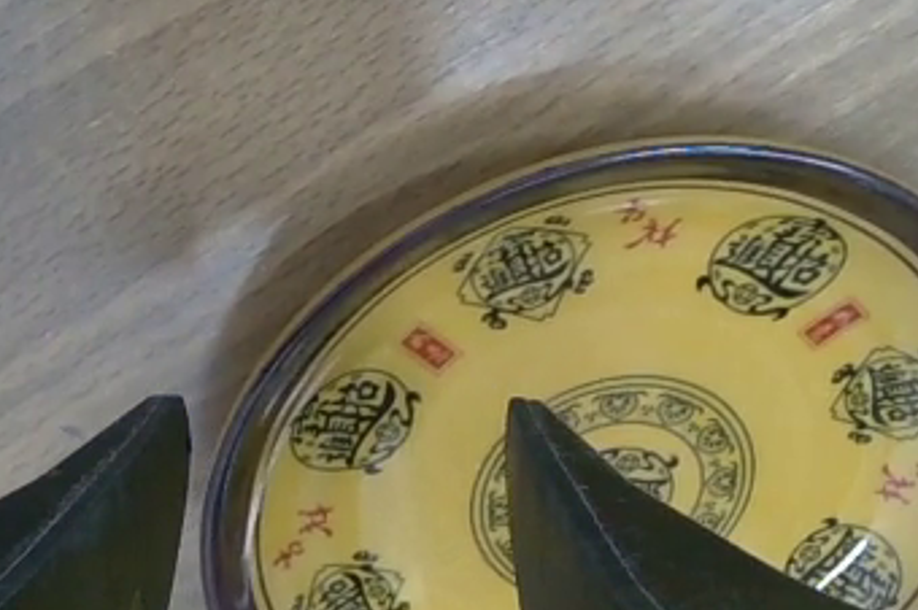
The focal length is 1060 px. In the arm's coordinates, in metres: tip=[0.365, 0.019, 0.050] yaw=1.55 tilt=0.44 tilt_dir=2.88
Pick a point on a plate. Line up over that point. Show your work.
Plate: pixel (781, 344)
Going straight down, the gripper lands at: (336, 347)
Gap right in the image ~ 0.079 m
Gap up in the image ~ -0.009 m
Image right, in the arm's axes = (cos(yaw), sin(yaw)) = (cos(1.55), sin(1.55)) = (0.021, 1.000)
Image up, in the arm's axes = (-sin(yaw), cos(yaw)) = (-1.000, 0.021)
Move = gap right * image right + gap up * image up = 0.079 * (0.021, 1.000) + (-0.009) * (-1.000, 0.021) = (0.011, 0.079) m
New position = tip + move = (0.365, 0.019) + (0.011, 0.079) = (0.376, 0.098) m
Length of the move = sqrt(0.011**2 + 0.079**2) = 0.080 m
Lined up before moving (within 0.02 m)? 0.080 >= 0.02, so no
